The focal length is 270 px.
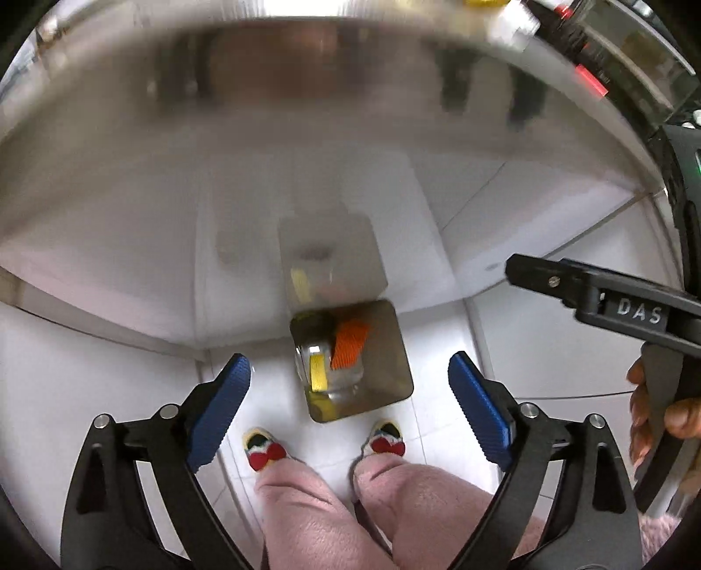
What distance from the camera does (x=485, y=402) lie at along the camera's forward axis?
0.079 metres

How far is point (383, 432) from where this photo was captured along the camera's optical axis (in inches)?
28.09

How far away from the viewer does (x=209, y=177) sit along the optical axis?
103 millimetres

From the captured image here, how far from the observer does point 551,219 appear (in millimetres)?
290

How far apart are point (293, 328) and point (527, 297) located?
60.7cm

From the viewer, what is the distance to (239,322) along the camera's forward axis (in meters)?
0.440

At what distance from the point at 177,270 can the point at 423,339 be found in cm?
79.8

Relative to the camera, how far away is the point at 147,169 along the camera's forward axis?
8.0 centimetres

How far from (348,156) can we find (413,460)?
0.906 m

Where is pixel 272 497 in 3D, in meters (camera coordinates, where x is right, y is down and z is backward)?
(-0.159, 0.435, -0.402)

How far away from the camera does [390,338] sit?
495 mm

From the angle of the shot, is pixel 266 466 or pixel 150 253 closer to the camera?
pixel 150 253

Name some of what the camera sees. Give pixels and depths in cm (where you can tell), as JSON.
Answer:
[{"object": "shiny metal trash bin", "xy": [386, 347], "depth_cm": 49.9}, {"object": "orange wrapper", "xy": [348, 344]}]

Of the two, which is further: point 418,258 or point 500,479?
point 500,479

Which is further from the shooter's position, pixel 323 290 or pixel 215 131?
pixel 323 290

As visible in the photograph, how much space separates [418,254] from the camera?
1.031 ft

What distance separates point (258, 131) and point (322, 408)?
0.488 m

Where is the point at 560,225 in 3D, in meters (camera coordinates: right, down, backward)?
(0.331, -0.092, -0.325)
